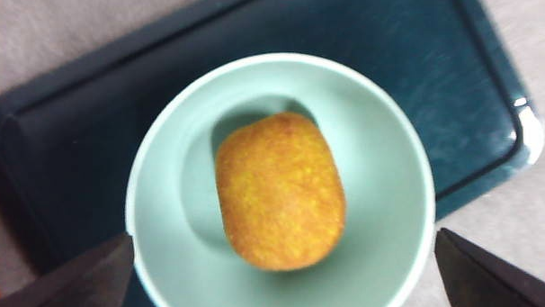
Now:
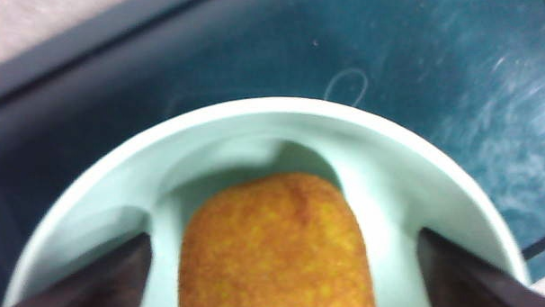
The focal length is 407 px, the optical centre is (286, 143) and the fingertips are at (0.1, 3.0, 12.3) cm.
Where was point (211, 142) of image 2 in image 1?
[231, 95]
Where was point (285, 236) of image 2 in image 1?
[279, 142]
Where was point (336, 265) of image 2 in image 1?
[312, 156]
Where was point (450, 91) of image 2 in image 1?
[394, 76]
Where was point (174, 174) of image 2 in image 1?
[207, 120]
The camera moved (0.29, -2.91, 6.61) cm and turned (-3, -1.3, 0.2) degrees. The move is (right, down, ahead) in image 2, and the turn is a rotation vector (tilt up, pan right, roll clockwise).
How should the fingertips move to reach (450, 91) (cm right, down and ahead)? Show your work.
In image 1: (394, 76)
Lens distortion: small
With the camera's turn undone = (394, 76) rotated by (3, 1.3, -0.2) degrees = (405, 53)
Parallax in x = 405 - 450 = -45 px
Pixels from centre = 405 - 286 = 119 px
Depth = (focal length * move right - pixels from centre * move ahead) / parallax = (407 * 0.29 - 119 * 6.61) / (-45) = (118.03 - 786.59) / (-45) = -668.56 / (-45) = 14.9 cm
Right of the camera = (x - centre x) * depth / focal length = (450 - 286) * 14.9 / 407 = 6.0 cm
Down from the camera = (y - centre y) * depth / focal length = (91 - 143) * 14.9 / 407 = -1.9 cm
From the fingertips = (right, down, depth) - fingertips = (6.0, -1.9, 14.9) - (0.1, 3.0, 12.3) = (5.9, -4.9, 2.6) cm
Between the fingers? no
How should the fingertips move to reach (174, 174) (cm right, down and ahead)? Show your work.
In image 1: (207, 120)
Lens distortion: small
With the camera's turn undone = (207, 120) rotated by (3, 1.3, -0.2) degrees = (216, 99)
Parallax in y = 99 - 174 = -75 px
Pixels from centre = 99 - 143 = -44 px
Depth = (focal length * move down - pixels from centre * move ahead) / parallax = (407 * (-2.91) - (-44) * 6.61) / (-75) = (-1184.37 - (-290.84)) / (-75) = -893.53 / (-75) = 11.9 cm
Right of the camera = (x - centre x) * depth / focal length = (174 - 286) * 11.9 / 407 = -3.3 cm
Down from the camera = (y - centre y) * depth / focal length = (174 - 143) * 11.9 / 407 = 0.9 cm
From the fingertips = (right, down, depth) - fingertips = (-3.3, 0.9, 11.9) - (0.1, 3.0, 12.3) = (-3.4, -2.1, -0.4) cm
Between the fingers? no
